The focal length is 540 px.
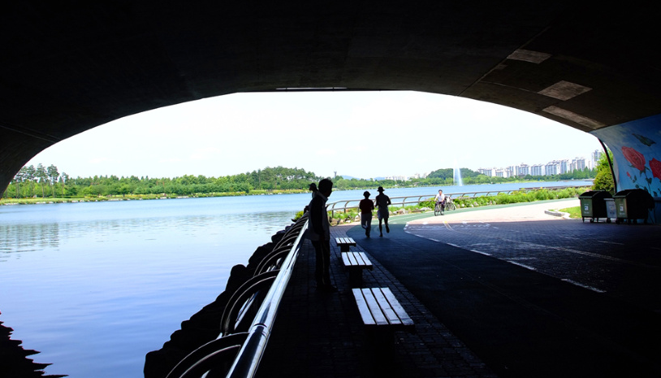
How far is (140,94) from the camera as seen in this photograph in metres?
16.0

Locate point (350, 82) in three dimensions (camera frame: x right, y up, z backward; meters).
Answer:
(0.69, 3.62, -18.51)

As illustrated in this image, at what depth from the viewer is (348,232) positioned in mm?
23746

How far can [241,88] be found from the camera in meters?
18.4

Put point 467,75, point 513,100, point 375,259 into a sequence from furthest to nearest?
point 513,100, point 467,75, point 375,259

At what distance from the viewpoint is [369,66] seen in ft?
52.7

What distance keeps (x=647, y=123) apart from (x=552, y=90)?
3752 millimetres

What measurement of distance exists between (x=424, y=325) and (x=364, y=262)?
312 centimetres

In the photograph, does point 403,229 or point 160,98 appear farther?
point 403,229

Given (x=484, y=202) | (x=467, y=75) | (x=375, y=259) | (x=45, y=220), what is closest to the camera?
(x=375, y=259)

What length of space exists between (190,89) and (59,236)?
2745cm

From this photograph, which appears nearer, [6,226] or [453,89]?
[453,89]

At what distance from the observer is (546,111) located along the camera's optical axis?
21198 millimetres

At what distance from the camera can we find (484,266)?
11431mm

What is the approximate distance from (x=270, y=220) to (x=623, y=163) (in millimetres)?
33933

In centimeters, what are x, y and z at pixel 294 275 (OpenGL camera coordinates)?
(-76, -183, -1159)

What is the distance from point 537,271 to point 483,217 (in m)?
19.7

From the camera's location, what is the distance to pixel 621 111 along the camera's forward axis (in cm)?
1804

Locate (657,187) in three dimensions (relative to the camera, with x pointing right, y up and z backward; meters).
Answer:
(12.59, 0.06, -20.51)

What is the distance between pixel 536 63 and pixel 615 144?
9556 mm

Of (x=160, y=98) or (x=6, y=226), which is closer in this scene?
(x=160, y=98)

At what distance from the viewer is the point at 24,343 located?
10.8 metres

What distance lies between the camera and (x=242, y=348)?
2276mm
